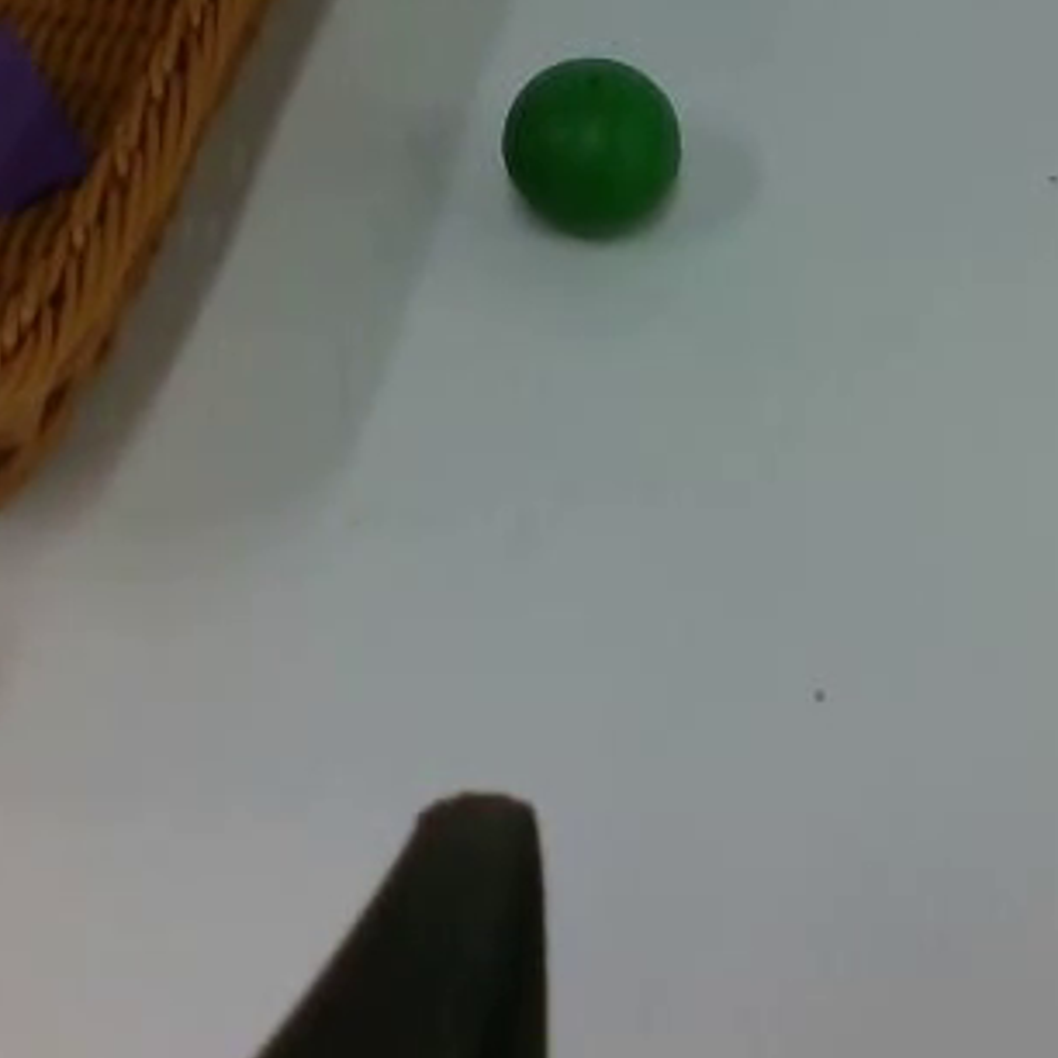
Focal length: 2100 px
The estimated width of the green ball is 4.4 centimetres.
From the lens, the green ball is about 51.1 centimetres away.
